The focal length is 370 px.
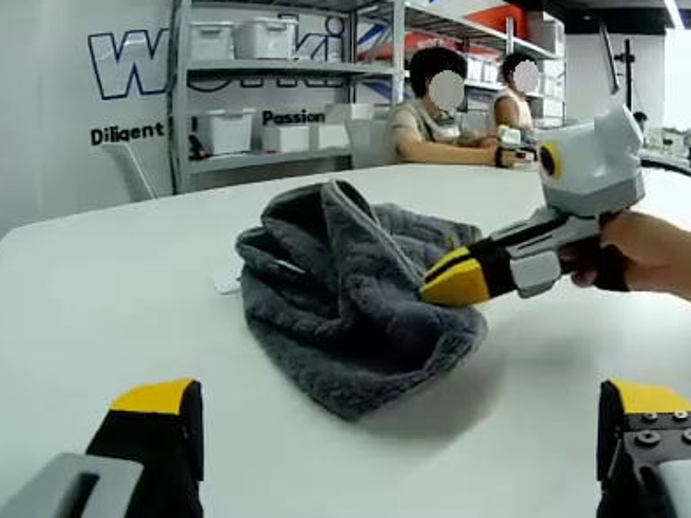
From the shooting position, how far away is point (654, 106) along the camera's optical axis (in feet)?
9.20

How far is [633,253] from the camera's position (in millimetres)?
191

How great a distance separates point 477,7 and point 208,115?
278.7 cm

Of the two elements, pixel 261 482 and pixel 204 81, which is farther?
pixel 204 81

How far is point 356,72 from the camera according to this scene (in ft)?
7.26

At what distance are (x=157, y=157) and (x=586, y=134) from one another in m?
2.36

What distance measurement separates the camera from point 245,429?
20.9 cm

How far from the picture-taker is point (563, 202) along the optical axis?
8.64 inches

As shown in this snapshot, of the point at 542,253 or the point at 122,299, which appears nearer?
the point at 542,253

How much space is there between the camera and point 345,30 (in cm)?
235.1

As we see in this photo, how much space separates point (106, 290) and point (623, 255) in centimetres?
51.7

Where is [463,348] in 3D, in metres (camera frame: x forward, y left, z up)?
(0.194, -0.063, -0.050)

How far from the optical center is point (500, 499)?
14.7cm

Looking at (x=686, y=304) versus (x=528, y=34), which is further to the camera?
(x=528, y=34)

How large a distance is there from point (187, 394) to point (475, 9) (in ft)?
12.85

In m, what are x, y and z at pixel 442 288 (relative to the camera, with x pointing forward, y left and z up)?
(0.224, -0.059, -0.019)

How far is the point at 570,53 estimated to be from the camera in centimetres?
348.6
